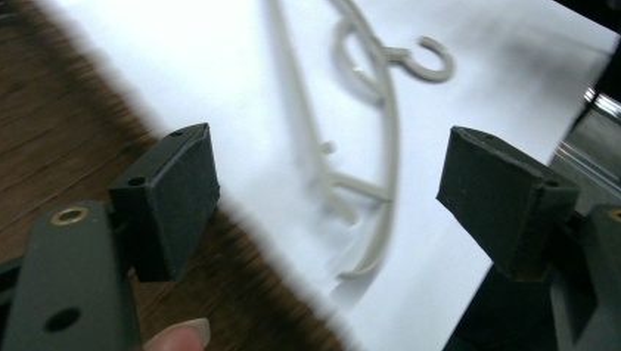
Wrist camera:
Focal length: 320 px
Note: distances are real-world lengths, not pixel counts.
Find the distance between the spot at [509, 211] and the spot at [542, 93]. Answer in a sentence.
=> The distance from the spot at [509, 211] to the spot at [542, 93] is 34.7cm.
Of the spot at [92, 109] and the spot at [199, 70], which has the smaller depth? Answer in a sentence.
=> Between the spot at [92, 109] and the spot at [199, 70], the one more in the foreground is the spot at [92, 109].
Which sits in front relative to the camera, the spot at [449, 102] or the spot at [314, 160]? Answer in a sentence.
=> From the camera's viewpoint, the closer of the spot at [449, 102] and the spot at [314, 160] is the spot at [314, 160].
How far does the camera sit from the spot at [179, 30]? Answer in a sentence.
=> Looking through the camera, the spot at [179, 30] is about 30.7cm away.
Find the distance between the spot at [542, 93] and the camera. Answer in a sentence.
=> The estimated depth of the spot at [542, 93] from the camera is 34.6cm.
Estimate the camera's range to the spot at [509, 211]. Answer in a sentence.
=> Measured from the camera, the spot at [509, 211] is 8.2cm away.
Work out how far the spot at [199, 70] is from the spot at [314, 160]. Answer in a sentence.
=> Between the spot at [199, 70] and the spot at [314, 160], the distance is 13.4cm.
